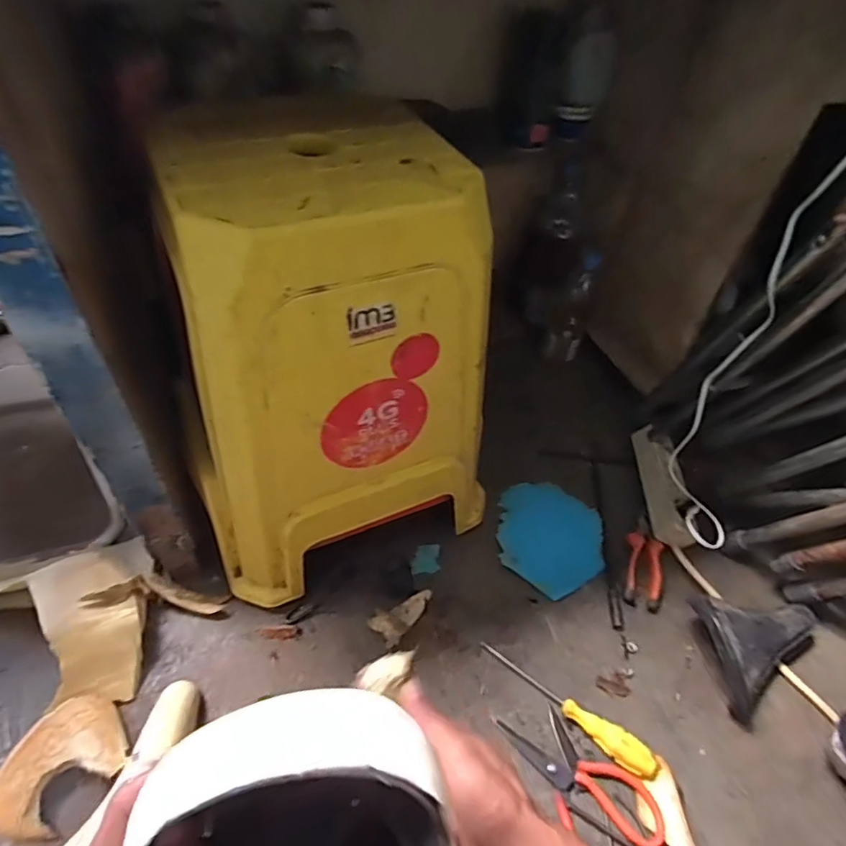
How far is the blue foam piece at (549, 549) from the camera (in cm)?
76.6
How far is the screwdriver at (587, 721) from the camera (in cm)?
61.4
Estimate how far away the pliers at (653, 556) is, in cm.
74.4
